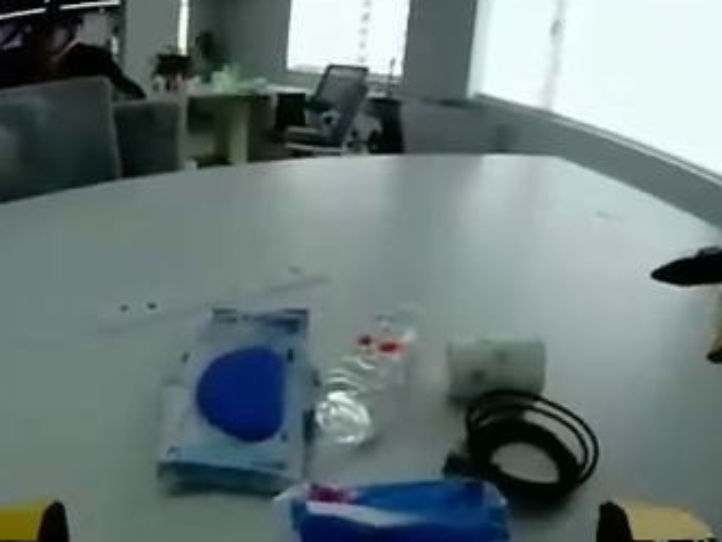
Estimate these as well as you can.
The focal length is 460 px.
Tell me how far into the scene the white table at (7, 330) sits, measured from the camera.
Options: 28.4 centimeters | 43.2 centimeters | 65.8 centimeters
43.2 centimeters
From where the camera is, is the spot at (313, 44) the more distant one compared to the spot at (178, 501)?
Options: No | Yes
Yes
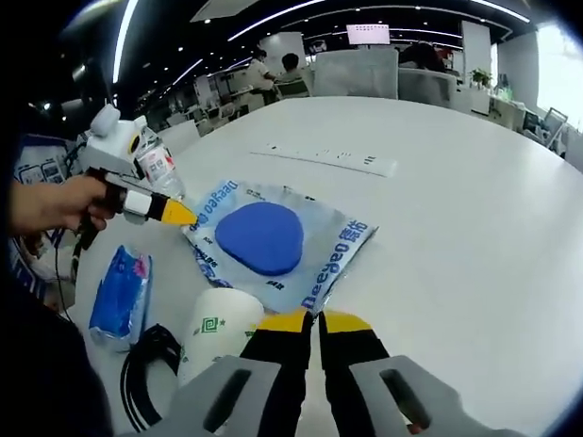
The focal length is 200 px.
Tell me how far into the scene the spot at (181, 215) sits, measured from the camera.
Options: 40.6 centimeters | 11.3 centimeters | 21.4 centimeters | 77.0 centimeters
21.4 centimeters
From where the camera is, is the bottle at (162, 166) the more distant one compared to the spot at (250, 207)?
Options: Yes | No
Yes
